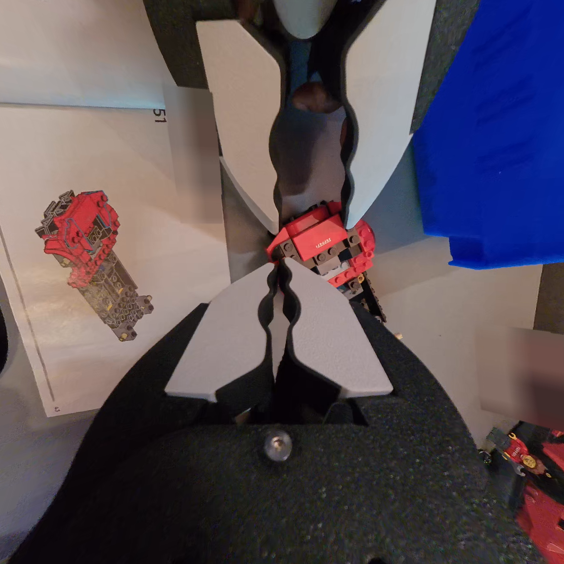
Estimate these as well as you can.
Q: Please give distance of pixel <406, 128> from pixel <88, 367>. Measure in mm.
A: around 222 mm
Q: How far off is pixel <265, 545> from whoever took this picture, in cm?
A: around 3.8 cm
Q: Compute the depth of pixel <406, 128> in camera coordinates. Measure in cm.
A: around 9.4 cm
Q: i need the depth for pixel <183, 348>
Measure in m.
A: around 0.076 m
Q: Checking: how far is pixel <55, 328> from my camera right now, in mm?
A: around 147 mm
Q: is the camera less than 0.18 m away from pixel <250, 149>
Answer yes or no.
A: yes
